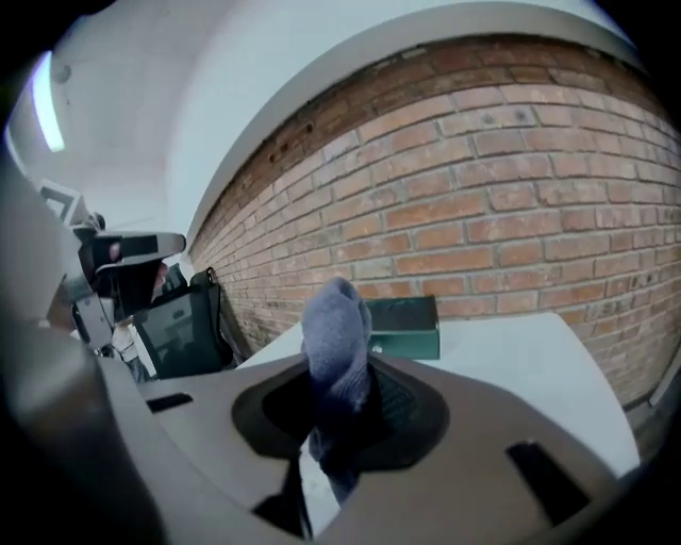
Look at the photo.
**Question:** I need to know: is the cloth seen at 335,325 over 20 cm from the camera?
**Answer:** no

**Question:** Looking from the camera, how much further away is pixel 242,353 than pixel 335,179, in cm? No need to be exact.
**Answer:** 111 cm

**Question:** Pixel 394,225 vs pixel 277,343, which is nearer the lens?
**Answer:** pixel 394,225

**Question:** What's the depth of pixel 298,362 in this frame, in cm? No need to be exact.
**Answer:** 8 cm

**Question:** Could you check if pixel 453,263 is closer to the camera than 10 cm?
**Answer:** no

**Question:** What depth does the camera see pixel 304,166 at, in cm? No need to be exact.
**Answer:** 45 cm

**Question:** Please compute the straight-line distance between pixel 453,263 and the cloth seen at 335,325. Answer in cm. No need to be exact.
**Answer:** 36 cm

**Question:** Please give distance of pixel 277,343 from pixel 298,362. Answer in cm. No need to be exact.
**Answer:** 48 cm

